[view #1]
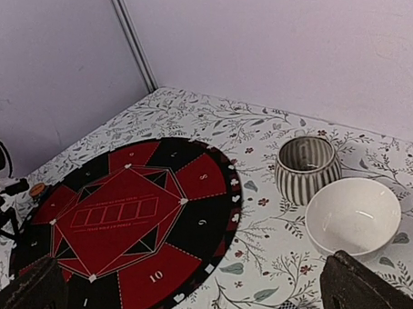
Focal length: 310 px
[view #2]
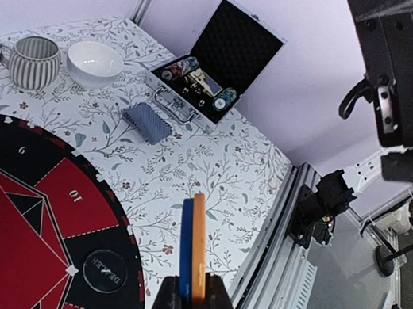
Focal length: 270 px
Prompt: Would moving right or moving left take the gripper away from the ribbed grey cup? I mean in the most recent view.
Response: right

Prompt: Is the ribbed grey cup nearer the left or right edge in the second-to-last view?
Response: right

